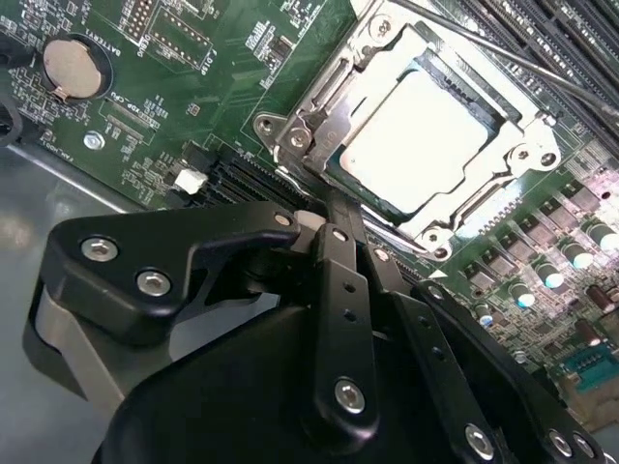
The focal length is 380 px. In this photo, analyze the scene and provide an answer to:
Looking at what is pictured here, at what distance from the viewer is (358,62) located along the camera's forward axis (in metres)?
0.13

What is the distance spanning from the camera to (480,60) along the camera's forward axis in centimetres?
13.0

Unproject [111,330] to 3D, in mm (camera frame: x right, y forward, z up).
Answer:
(-35, 68, -18)

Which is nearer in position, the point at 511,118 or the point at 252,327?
the point at 252,327

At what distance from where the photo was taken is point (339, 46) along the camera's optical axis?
129 mm

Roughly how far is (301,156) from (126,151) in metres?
0.07

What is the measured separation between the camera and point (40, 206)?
16.2cm

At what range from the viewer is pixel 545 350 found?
0.666 feet

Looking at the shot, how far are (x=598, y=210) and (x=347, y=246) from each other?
11.9cm

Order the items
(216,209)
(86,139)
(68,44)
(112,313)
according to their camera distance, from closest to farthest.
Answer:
(112,313)
(216,209)
(68,44)
(86,139)

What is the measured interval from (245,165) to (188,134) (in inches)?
1.01

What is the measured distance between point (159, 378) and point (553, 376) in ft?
0.75

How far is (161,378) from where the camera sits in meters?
0.06

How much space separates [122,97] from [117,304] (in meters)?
0.11

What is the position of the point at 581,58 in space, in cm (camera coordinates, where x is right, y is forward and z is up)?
(9.3, 12.9, 5.8)

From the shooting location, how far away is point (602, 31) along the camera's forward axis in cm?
12.4

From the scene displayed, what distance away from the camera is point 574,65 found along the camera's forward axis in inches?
5.11

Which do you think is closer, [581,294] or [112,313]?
[112,313]

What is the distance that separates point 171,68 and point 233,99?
0.080 feet

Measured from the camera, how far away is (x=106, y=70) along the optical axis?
5.42 inches

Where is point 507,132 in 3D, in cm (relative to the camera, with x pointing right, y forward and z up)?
(7.2, 13.8, 3.5)

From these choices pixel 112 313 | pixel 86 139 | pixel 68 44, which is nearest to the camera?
pixel 112 313

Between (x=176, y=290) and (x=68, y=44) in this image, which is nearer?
(x=176, y=290)
